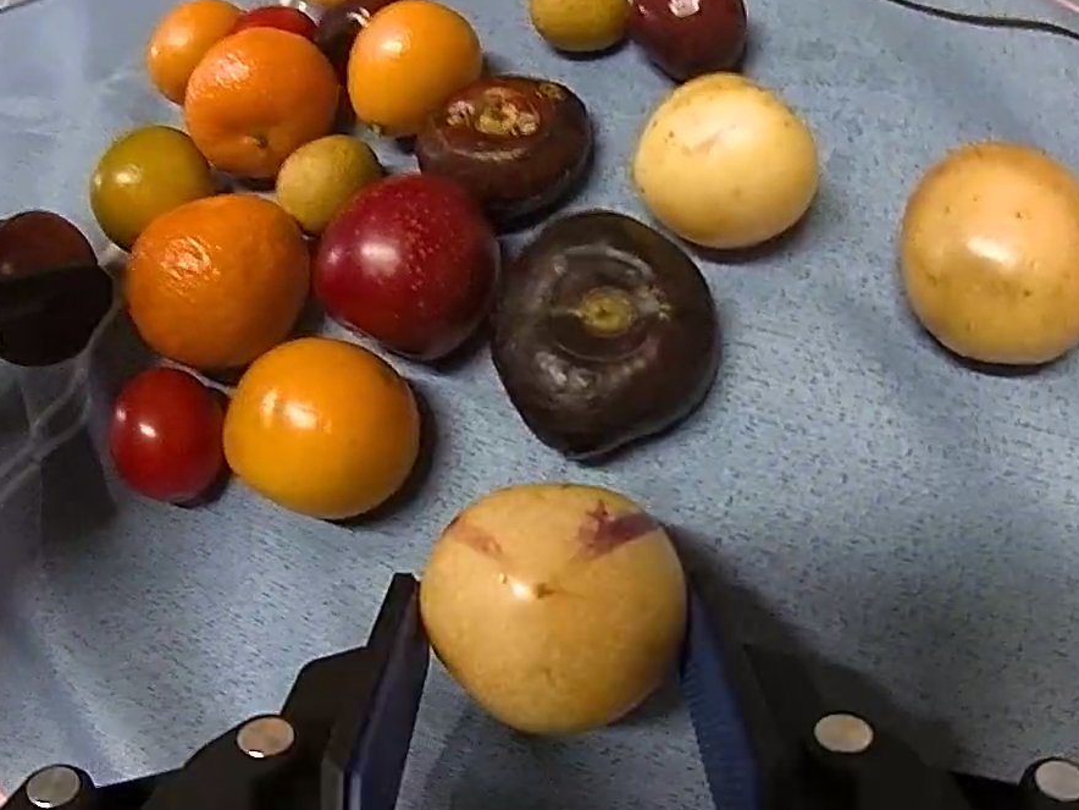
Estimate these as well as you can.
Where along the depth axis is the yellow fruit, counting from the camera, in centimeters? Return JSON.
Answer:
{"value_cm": 9.8}
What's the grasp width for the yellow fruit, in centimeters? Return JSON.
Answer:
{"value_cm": 3.9}
